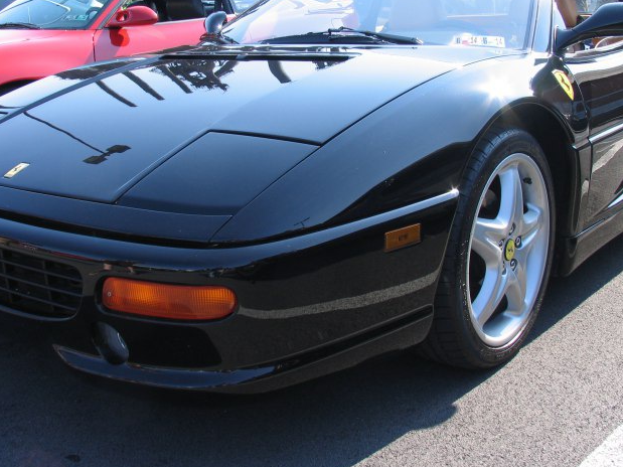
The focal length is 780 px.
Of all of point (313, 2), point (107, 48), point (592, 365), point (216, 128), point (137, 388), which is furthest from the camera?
point (107, 48)

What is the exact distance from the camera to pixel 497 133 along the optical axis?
7.21 feet

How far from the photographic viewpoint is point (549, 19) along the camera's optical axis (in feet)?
8.89

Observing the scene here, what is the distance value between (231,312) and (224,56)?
1282mm

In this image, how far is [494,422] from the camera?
2091 mm

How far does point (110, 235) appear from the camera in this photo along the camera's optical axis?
5.64ft

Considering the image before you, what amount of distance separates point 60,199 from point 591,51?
6.49ft

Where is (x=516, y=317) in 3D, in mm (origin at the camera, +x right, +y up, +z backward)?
(624, -254, -2425)

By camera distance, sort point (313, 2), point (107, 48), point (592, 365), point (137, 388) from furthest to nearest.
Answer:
point (107, 48) > point (313, 2) > point (592, 365) > point (137, 388)

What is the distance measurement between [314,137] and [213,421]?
807mm

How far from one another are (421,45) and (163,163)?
44.6 inches

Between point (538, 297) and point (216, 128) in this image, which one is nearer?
point (216, 128)

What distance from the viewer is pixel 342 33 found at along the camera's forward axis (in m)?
2.85

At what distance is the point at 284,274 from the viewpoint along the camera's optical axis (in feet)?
5.49

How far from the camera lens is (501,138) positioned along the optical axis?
7.18ft

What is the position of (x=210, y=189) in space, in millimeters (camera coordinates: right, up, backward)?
(-228, 100, -1764)

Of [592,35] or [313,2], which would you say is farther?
[313,2]

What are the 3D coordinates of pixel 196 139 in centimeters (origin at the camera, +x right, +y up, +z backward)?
(-29, 24, -197)

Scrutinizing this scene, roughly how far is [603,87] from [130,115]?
5.32ft

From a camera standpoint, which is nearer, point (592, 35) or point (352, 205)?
point (352, 205)

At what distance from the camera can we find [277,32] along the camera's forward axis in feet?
9.90

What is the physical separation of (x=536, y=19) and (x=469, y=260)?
999mm

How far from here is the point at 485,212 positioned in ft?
7.50
